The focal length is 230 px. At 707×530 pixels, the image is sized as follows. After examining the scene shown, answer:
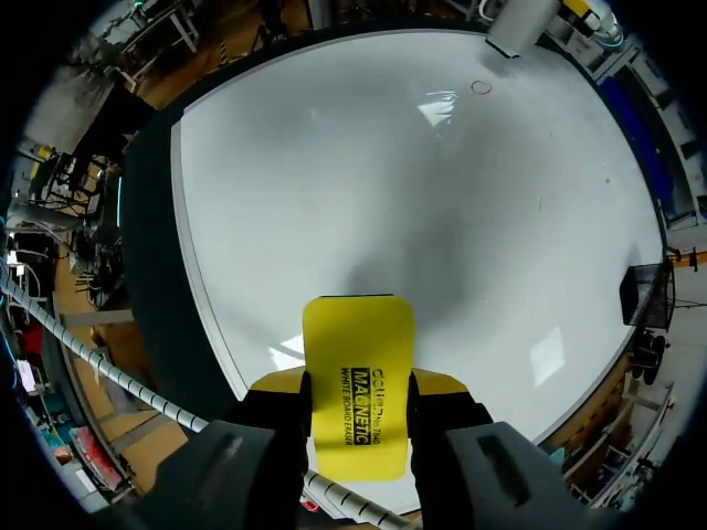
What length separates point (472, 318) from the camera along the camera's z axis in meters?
0.17

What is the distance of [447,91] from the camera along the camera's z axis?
0.19 meters

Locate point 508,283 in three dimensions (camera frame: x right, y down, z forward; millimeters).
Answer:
(131, 11, 175)

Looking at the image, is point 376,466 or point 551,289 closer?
point 376,466

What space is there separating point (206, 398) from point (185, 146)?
0.926ft

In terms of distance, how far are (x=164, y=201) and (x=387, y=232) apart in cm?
24.6

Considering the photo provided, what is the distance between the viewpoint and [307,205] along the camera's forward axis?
18.1 centimetres

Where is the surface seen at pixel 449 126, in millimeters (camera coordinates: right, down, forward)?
(88, -142, 185)

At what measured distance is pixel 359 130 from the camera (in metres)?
0.18

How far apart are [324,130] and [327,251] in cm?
11.5

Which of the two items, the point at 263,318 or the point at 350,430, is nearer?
the point at 350,430

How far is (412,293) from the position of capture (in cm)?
17.5

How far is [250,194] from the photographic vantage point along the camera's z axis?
18.3 cm

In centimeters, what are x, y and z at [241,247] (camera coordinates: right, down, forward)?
(-10.0, -1.9, 18.0)

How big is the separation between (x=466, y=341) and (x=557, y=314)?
0.377ft

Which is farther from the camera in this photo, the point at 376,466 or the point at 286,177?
the point at 286,177

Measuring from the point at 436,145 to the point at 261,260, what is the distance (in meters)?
0.18

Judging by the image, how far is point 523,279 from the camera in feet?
0.57

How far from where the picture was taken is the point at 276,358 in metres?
0.17

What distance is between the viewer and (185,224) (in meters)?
0.18

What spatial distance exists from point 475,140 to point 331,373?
0.23 m
